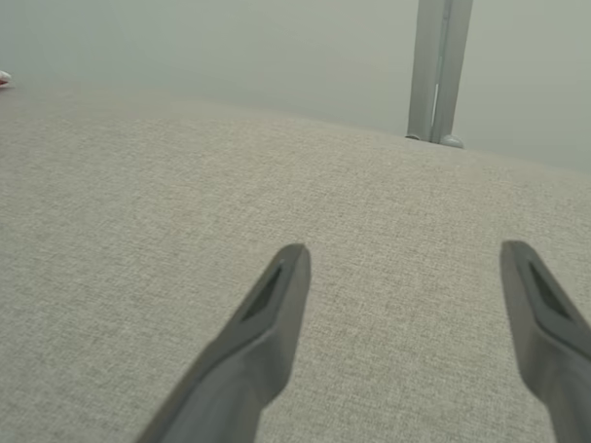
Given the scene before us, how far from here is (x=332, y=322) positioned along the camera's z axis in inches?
9.52

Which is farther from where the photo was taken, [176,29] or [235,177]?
[176,29]

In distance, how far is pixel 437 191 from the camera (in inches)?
13.30

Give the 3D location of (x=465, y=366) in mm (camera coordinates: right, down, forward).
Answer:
(79, 69, 215)

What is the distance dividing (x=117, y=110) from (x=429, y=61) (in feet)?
1.315

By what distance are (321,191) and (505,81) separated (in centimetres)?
41.8

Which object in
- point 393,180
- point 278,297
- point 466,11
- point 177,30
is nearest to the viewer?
point 278,297

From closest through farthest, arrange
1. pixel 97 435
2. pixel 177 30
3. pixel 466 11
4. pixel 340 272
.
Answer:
pixel 97 435, pixel 340 272, pixel 466 11, pixel 177 30

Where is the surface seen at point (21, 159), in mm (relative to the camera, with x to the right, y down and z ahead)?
(-208, -48, 409)

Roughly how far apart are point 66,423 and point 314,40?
601 mm

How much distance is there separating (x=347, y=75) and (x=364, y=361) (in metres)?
0.559

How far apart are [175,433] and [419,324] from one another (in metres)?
0.185

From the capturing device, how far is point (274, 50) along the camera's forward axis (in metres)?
0.726

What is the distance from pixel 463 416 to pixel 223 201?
210mm

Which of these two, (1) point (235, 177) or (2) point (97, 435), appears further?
(1) point (235, 177)

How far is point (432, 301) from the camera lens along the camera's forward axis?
248 mm

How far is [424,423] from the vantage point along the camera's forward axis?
0.196 meters

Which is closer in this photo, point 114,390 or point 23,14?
point 114,390

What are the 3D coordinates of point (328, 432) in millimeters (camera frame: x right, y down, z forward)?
(14, 87, 198)

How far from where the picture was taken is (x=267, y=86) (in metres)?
0.765

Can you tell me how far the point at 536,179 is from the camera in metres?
0.363

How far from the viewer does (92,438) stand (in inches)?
8.20

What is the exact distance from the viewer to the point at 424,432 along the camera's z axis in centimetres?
19.2
